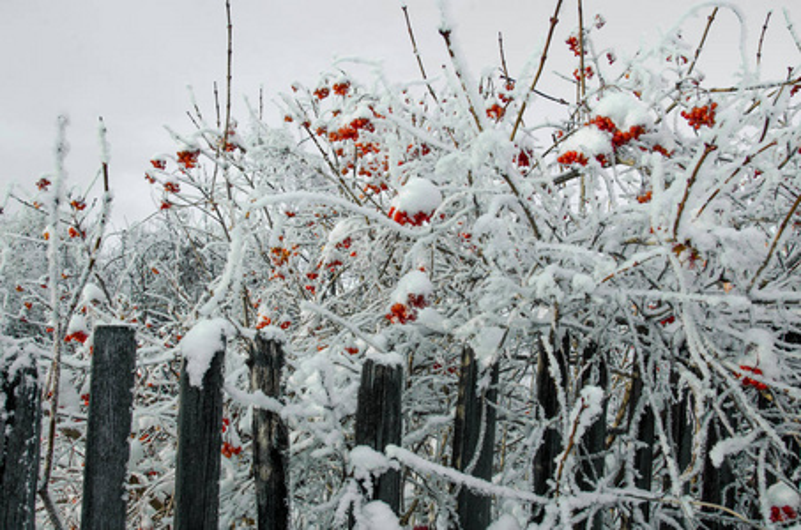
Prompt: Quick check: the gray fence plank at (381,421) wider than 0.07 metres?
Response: Yep

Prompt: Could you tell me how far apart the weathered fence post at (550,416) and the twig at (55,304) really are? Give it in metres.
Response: Roughly 1.12 metres

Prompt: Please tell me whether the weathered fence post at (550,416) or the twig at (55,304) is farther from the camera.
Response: The weathered fence post

